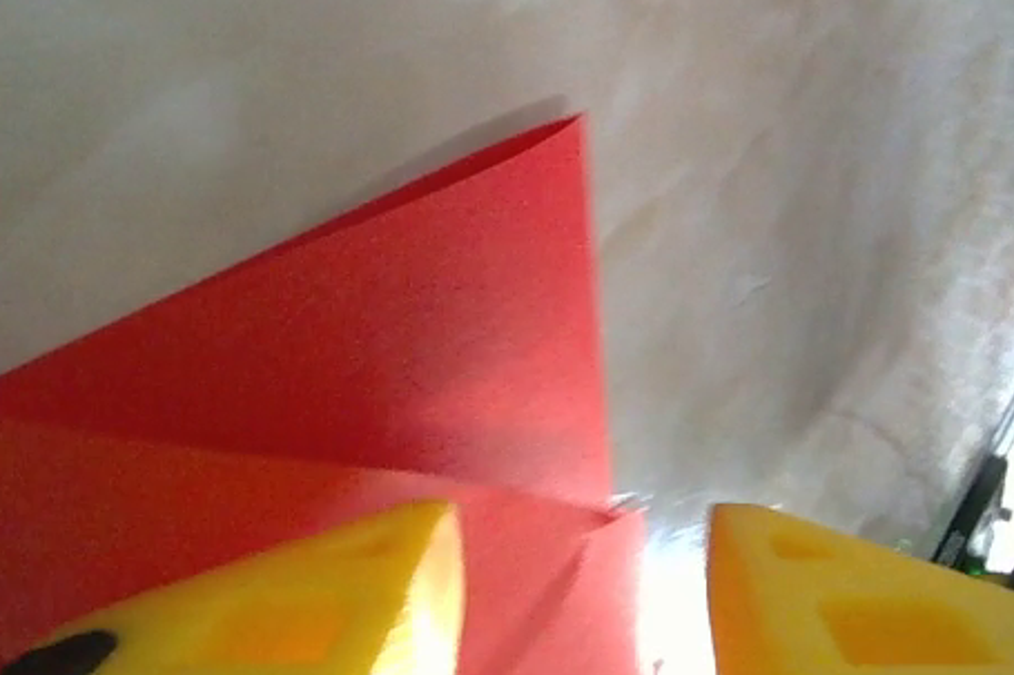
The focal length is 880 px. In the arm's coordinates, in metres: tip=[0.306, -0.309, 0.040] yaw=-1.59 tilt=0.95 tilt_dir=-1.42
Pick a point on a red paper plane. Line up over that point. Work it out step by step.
Red paper plane: at (391, 333)
Where the gripper would land: (429, 471)
Gap right in the image ≈ -0.004 m
Gap up in the image ≈ 0.020 m
Image right, in the arm's axes = (cos(yaw), sin(yaw)) = (cos(-1.59), sin(-1.59)) = (-0.019, -1.000)
Image up, in the arm's axes = (-sin(yaw), cos(yaw)) = (1.000, -0.019)
Move = gap right · image right + gap up · image up = -0.004 · (-0.019, -1.000) + 0.020 · (1.000, -0.019) = (0.020, 0.004) m
Target = tip + move = (0.306, -0.309) + (0.020, 0.004) = (0.326, -0.305) m
Length of the move = √(0.020² + 0.004²) = 0.02040 m
Already lined up (within 0.02 m)? 0.02040 ≥ 0.02, so no
